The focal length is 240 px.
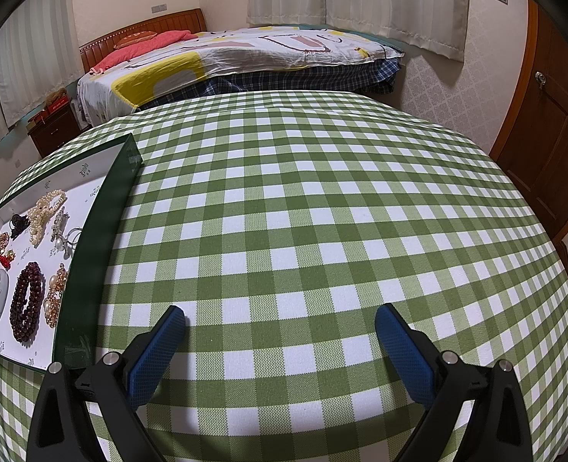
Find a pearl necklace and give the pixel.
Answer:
(43, 210)

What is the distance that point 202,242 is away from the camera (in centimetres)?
14.1

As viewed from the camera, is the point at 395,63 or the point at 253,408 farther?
the point at 395,63

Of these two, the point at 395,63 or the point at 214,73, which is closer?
the point at 214,73

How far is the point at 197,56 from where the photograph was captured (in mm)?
404

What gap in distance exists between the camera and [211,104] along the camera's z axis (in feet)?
1.122

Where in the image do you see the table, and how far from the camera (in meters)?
[323, 210], 0.158 meters

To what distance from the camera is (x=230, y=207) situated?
0.160 m

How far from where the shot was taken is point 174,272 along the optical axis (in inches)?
5.02

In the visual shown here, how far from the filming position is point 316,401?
85 mm

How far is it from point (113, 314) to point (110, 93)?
47.4 centimetres

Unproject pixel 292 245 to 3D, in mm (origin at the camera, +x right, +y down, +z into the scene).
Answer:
(5, 9, 139)

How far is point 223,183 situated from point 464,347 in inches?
7.94

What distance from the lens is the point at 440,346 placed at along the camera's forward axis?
0.317ft

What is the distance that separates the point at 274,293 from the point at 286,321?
0.017m

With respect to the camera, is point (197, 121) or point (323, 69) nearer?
point (197, 121)

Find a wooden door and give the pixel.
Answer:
(549, 133)

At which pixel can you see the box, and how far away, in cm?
[101, 226], 12.5 cm

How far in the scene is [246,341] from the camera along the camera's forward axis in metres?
0.104

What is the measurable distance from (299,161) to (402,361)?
16.6 cm

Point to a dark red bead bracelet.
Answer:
(27, 301)

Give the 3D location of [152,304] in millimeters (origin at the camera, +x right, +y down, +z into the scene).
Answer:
(-75, 41, 114)
